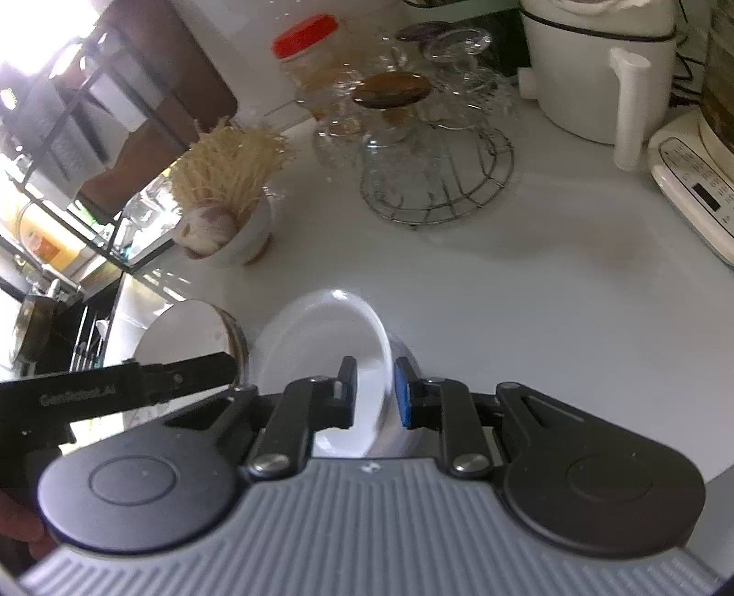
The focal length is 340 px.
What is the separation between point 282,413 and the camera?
0.245ft

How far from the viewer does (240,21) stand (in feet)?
1.138

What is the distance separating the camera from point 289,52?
0.340 metres

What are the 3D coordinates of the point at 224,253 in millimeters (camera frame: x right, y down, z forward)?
(-149, -29, 318)

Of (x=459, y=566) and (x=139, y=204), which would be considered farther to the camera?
(x=139, y=204)

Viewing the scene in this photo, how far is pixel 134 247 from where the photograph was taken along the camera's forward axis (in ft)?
1.754

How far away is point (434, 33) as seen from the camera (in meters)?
0.254

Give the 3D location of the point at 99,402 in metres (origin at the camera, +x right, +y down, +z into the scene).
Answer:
(-0.103, 0.046, 0.091)

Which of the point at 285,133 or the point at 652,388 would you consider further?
the point at 285,133

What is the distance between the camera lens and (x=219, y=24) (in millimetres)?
344

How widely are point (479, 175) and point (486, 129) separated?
0.075 meters

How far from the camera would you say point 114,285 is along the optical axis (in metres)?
0.577

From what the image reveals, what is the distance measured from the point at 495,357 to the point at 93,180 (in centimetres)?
64.9

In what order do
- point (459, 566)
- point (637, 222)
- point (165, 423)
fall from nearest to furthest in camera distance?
point (459, 566), point (165, 423), point (637, 222)

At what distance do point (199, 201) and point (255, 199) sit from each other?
7.7 centimetres

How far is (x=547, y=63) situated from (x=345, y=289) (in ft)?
0.992

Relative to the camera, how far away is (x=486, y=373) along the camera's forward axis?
0.747 ft

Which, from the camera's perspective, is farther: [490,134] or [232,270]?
[232,270]

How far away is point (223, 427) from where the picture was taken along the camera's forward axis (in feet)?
0.213

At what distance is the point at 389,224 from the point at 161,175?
0.405 m

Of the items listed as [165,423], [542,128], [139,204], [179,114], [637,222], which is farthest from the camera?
[139,204]

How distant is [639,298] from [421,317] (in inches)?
7.11

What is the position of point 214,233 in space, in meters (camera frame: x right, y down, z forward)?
(-0.154, -0.047, 0.303)
